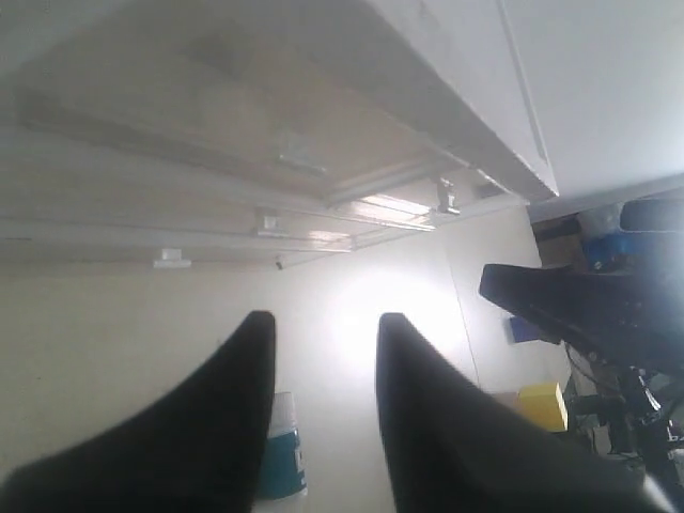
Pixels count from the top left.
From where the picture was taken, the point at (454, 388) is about 8.2 cm away.
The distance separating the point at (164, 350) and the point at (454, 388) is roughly 28.2 cm.
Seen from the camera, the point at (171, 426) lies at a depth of 7.1 cm.
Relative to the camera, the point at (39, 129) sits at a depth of 12.5 cm.
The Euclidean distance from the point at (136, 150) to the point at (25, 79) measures 4.5 cm.
